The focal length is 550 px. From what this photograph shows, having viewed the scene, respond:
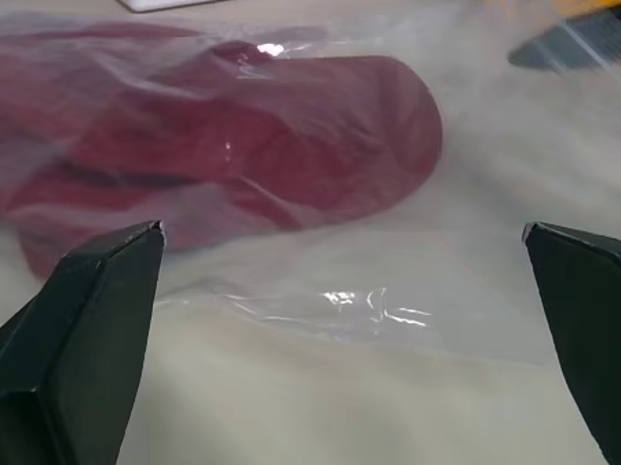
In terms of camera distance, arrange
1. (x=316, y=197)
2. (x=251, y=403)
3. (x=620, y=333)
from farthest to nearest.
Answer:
(x=316, y=197) → (x=251, y=403) → (x=620, y=333)

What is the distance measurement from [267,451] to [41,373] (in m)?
0.12

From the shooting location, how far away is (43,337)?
6.3cm

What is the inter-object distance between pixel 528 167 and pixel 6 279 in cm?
26.6

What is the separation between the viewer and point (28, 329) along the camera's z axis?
0.07m

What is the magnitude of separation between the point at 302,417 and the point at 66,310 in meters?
0.13

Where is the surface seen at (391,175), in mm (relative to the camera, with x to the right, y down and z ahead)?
(41, -29, 273)

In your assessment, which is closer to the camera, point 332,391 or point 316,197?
point 332,391

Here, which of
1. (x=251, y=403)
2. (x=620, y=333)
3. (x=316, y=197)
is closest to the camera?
(x=620, y=333)

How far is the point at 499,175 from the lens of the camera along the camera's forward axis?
297 mm

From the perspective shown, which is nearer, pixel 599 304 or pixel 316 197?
pixel 599 304

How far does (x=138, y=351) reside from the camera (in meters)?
0.09

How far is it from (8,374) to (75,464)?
0.01 metres

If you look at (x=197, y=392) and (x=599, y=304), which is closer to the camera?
(x=599, y=304)

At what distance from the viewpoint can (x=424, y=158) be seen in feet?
0.94

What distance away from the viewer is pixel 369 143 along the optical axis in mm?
282

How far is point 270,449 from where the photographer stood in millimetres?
172

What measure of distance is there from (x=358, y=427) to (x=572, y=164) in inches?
8.62

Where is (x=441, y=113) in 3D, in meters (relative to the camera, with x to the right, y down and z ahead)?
(0.081, -0.074, 0.334)

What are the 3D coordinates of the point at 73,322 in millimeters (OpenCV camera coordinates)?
(-29, 11, 65)

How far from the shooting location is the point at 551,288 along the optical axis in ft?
0.31

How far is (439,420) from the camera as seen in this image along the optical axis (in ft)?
0.61
